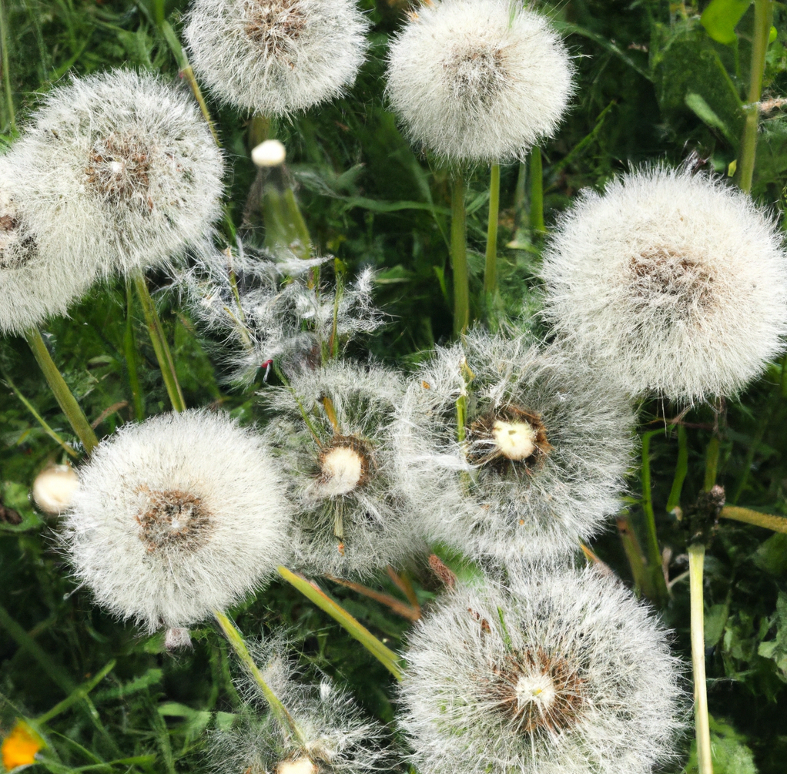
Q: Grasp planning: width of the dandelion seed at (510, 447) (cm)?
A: Somewhere near 4.5 centimetres.
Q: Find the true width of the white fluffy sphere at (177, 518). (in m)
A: Probably around 0.043 metres.
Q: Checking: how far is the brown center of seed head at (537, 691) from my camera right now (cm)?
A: Estimated at 20.8 centimetres.
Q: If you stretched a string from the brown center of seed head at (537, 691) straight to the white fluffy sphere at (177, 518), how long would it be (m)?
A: ~0.074 metres
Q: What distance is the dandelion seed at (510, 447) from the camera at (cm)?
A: The dandelion seed at (510, 447) sits about 21.9 centimetres away.
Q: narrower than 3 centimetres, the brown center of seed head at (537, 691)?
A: yes
